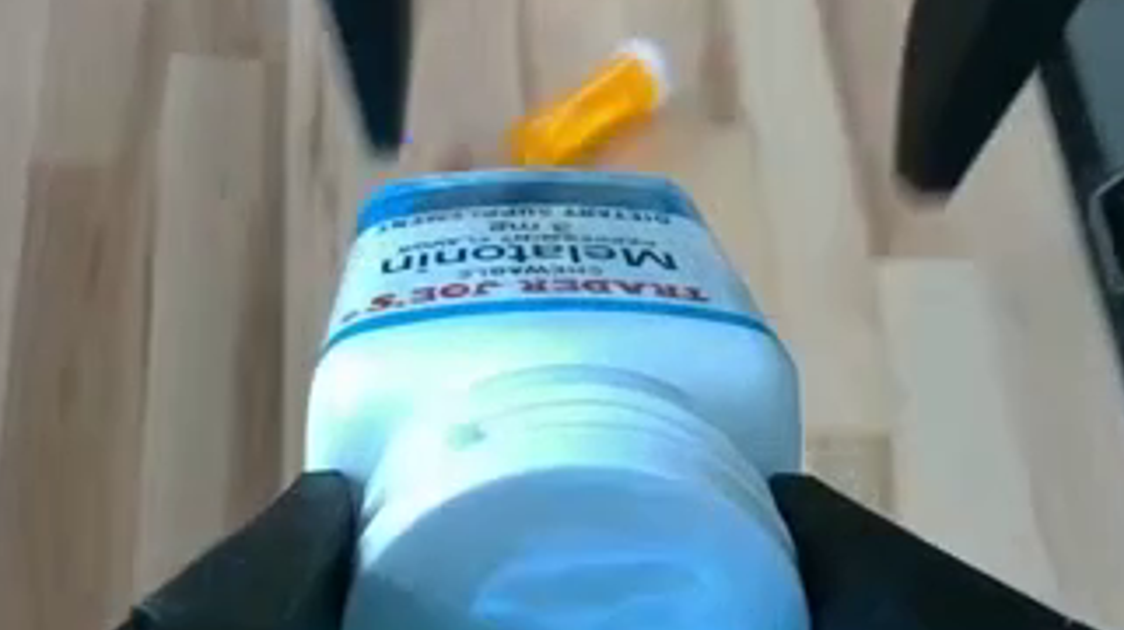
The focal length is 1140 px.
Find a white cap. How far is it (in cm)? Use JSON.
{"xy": [576, 610], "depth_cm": 8.8}
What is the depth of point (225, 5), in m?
0.432
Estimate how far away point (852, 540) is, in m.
0.090
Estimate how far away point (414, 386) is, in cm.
10.5
